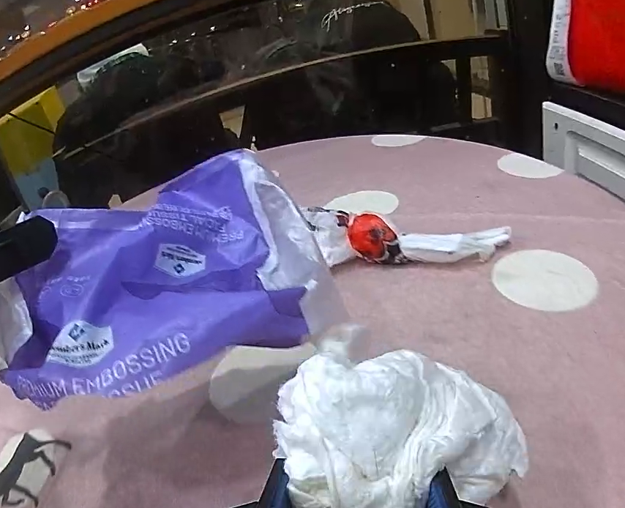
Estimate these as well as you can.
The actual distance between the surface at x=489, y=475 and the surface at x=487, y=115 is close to 54.2 inches.
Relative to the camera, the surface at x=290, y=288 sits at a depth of 5.5 inches.
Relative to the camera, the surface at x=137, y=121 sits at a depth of 44.2 inches.
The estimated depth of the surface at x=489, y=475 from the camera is 3.9 inches.
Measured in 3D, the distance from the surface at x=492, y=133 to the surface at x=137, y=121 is 40.1 inches.
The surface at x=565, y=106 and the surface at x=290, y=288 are 24.8 inches apart.
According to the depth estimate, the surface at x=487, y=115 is 50.6 inches from the camera.
